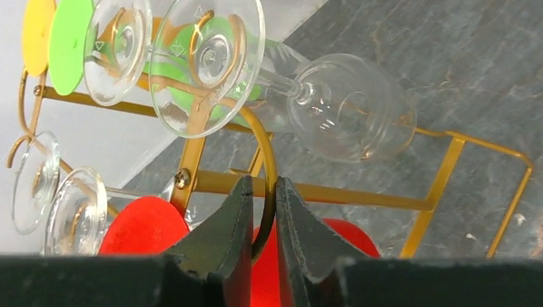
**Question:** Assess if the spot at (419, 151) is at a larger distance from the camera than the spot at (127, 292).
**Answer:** Yes.

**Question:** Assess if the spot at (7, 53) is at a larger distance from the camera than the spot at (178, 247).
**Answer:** Yes.

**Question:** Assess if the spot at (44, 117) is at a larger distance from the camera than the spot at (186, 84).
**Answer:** Yes.

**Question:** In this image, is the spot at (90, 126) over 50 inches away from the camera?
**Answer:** No.

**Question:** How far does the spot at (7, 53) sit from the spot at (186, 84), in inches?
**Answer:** 19.0 inches.

